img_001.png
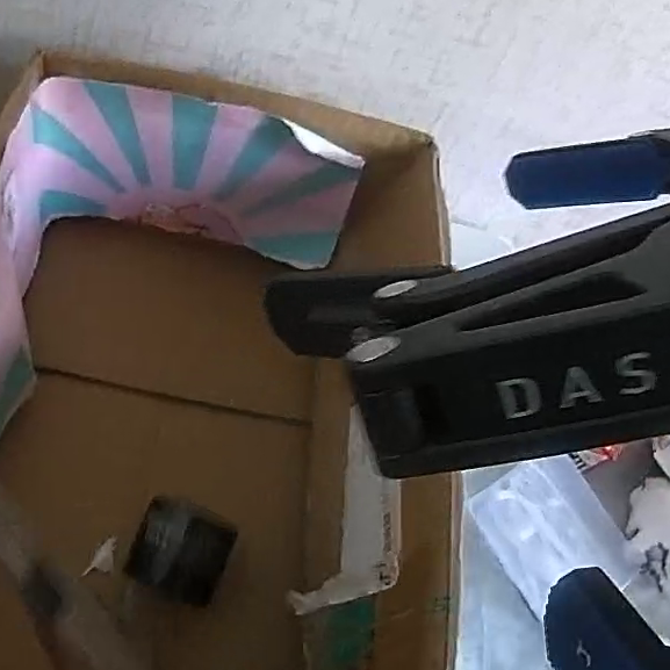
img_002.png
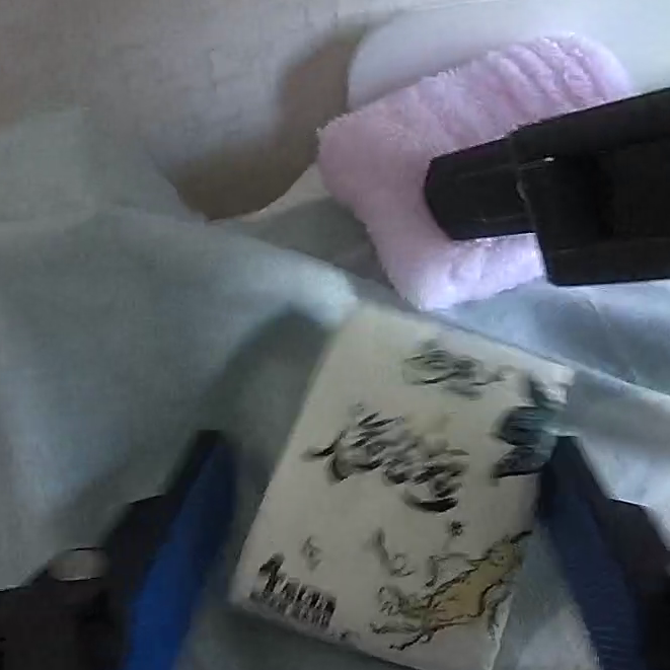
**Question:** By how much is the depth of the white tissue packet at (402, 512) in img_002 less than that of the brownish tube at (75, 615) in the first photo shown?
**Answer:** 14.4 centimetres

